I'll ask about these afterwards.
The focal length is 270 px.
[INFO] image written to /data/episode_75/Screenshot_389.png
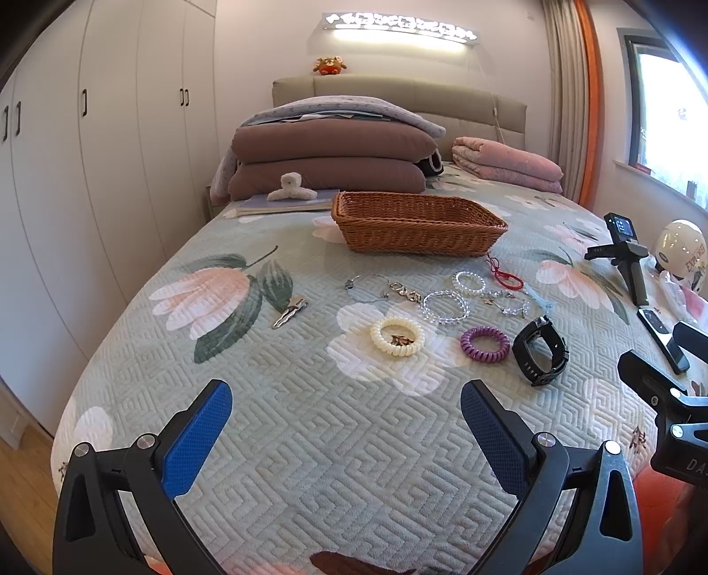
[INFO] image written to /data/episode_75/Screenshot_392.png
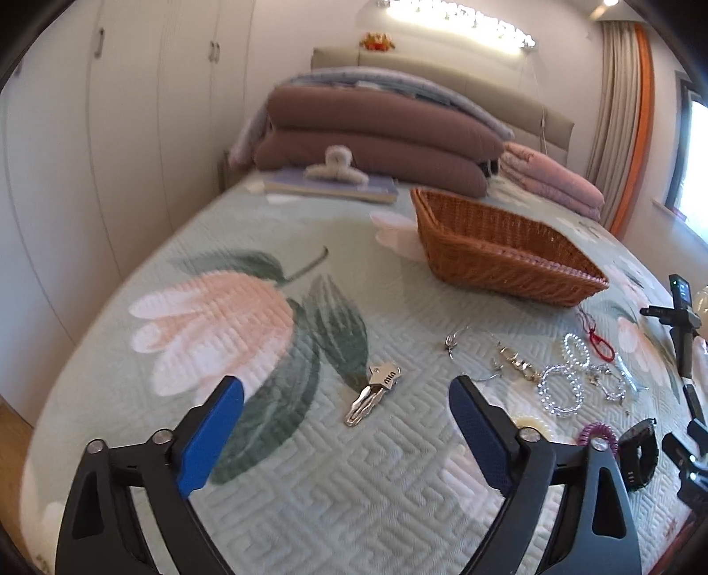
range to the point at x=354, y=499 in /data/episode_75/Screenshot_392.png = 12.5 centimeters
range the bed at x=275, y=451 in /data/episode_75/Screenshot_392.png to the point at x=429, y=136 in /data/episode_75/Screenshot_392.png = 69.8 centimeters
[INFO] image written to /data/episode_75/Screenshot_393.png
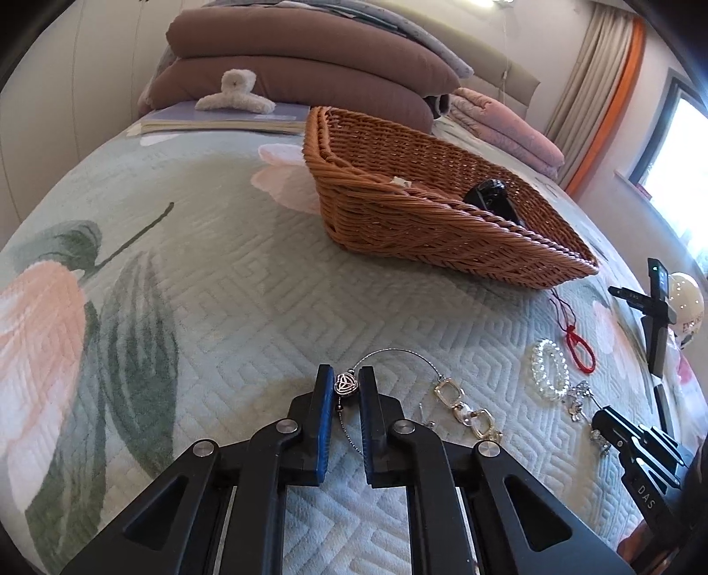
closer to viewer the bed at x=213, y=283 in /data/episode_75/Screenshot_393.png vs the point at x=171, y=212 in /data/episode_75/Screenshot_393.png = The bed at x=213, y=283 in /data/episode_75/Screenshot_393.png
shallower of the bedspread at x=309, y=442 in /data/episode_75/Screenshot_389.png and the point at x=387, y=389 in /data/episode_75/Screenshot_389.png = The bedspread at x=309, y=442 in /data/episode_75/Screenshot_389.png
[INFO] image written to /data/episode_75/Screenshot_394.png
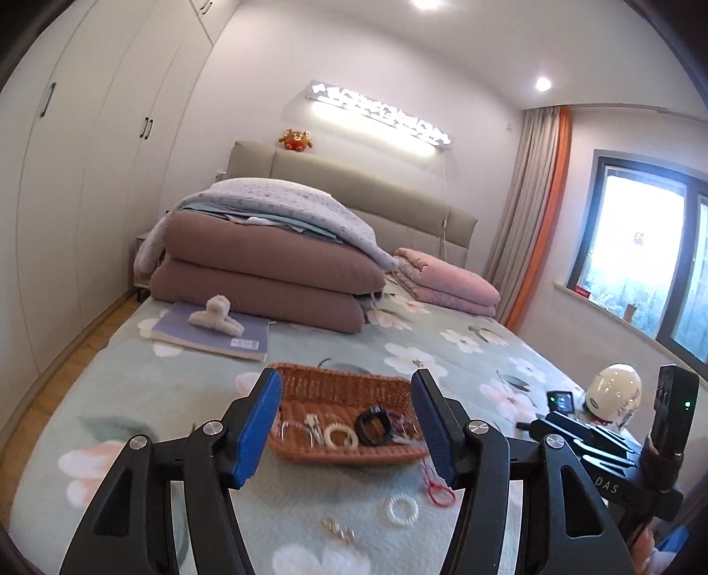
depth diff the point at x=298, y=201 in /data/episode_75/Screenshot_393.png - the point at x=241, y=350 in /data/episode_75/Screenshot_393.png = 8.7 centimeters
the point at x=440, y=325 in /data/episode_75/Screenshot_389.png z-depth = 29.5 centimeters
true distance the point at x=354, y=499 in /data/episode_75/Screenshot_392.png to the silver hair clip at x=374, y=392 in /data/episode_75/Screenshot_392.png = 7.6 centimeters
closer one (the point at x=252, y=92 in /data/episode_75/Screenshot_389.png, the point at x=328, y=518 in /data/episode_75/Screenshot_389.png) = The point at x=328, y=518 in /data/episode_75/Screenshot_389.png
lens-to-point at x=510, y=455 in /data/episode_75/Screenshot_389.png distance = 6.3 centimeters
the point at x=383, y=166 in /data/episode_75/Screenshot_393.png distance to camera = 26.3 centimeters
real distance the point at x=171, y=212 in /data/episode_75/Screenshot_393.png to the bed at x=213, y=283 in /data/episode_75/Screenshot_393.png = 8.4 centimeters
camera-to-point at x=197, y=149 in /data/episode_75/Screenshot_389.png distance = 143.2 centimeters
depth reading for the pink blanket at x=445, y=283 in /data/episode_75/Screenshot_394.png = 142.3 centimeters
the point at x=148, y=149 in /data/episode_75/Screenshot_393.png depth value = 22.5 centimeters
